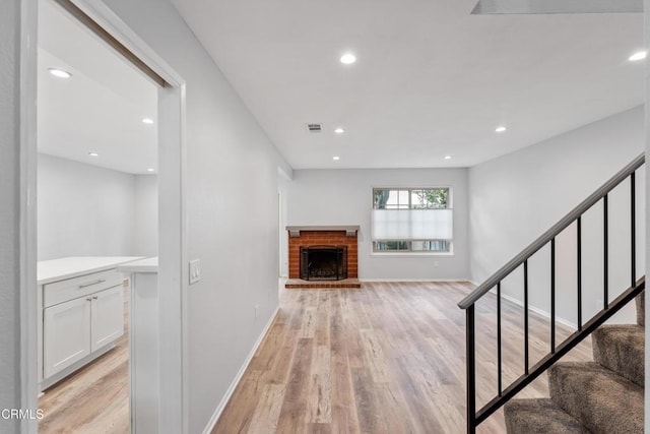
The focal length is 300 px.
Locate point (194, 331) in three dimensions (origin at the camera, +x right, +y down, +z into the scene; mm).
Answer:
(-745, 655, 1700)

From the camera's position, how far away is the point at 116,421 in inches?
79.5

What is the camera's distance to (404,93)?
2572mm

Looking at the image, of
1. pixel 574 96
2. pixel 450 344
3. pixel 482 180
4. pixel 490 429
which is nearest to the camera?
pixel 490 429

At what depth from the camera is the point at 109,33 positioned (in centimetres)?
109

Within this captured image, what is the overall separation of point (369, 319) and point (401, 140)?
2515 millimetres

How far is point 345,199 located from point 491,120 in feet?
11.7

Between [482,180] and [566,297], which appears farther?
[482,180]

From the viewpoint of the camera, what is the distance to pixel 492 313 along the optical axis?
4.28 m

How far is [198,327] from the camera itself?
5.76ft

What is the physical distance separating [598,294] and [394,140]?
2973mm

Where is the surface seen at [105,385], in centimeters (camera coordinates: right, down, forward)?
(-180, 138, 244)

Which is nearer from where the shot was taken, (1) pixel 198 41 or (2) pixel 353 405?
(1) pixel 198 41

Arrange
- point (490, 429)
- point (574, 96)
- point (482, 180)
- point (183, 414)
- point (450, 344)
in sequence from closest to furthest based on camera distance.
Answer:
1. point (183, 414)
2. point (490, 429)
3. point (574, 96)
4. point (450, 344)
5. point (482, 180)

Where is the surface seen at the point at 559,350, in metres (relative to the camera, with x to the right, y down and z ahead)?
(1.21, 0.69, 1.54)

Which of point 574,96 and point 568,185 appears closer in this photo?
point 574,96

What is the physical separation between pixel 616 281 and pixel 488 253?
253 centimetres

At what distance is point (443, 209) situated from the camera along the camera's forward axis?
6508 millimetres

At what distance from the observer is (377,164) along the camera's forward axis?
5953 mm

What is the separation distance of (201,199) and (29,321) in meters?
1.13

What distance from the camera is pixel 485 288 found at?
1.63m

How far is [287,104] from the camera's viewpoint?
2.79 meters

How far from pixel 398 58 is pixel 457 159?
401cm
